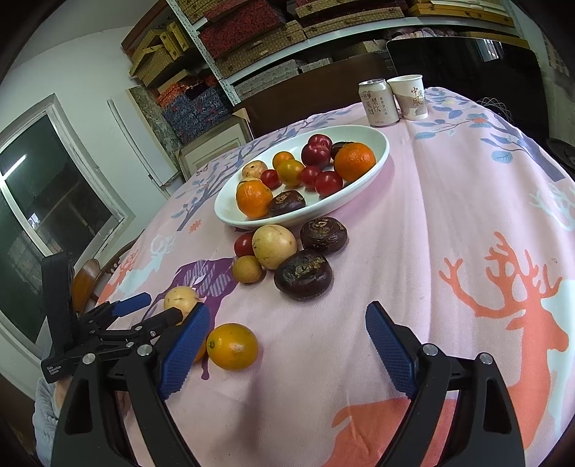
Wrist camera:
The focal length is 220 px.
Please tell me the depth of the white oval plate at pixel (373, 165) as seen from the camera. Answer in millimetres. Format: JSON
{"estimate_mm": 206}
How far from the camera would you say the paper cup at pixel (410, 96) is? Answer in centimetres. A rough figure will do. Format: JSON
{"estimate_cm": 29}
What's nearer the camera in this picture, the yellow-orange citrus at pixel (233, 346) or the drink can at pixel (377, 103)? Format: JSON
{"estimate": "yellow-orange citrus"}
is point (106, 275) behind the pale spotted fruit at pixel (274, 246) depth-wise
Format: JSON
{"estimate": true}
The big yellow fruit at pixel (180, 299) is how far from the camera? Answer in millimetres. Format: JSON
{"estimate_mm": 200}
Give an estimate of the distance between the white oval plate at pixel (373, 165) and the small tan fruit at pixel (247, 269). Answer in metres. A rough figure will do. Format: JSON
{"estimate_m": 0.16}
